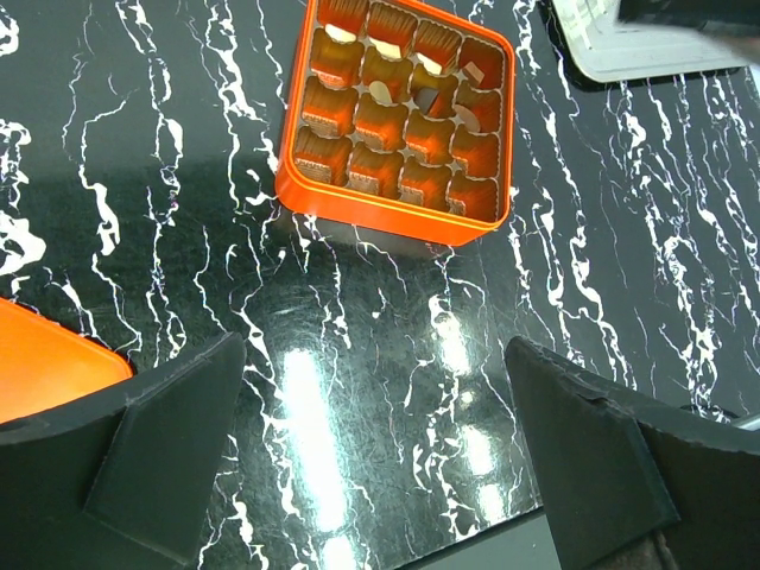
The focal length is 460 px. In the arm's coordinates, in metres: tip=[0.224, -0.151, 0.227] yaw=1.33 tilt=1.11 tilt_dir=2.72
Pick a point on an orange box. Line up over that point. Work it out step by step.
Orange box: at (378, 157)
Spot straight below the gripper: (277, 370)
Offset right in the image ≈ 0.067 m
Offset up in the image ≈ 0.173 m
Image right, in the arm's axes = (cos(yaw), sin(yaw)) = (cos(1.33), sin(1.33)) = (0.238, 0.971)
Image up, in the arm's axes = (-sin(yaw), cos(yaw)) = (-0.971, 0.238)
Move = offset right × image right + offset up × image up = 0.067 × (0.238, 0.971) + 0.173 × (-0.971, 0.238) = (-0.152, 0.106) m
Goal = tip + move = (0.224, -0.151) + (-0.152, 0.106) = (0.072, -0.045) m
Length of the move = √((-0.152)² + 0.106²) = 0.185 m
Lined up before moving (within 0.02 m)? 0.185 ≥ 0.02, so no
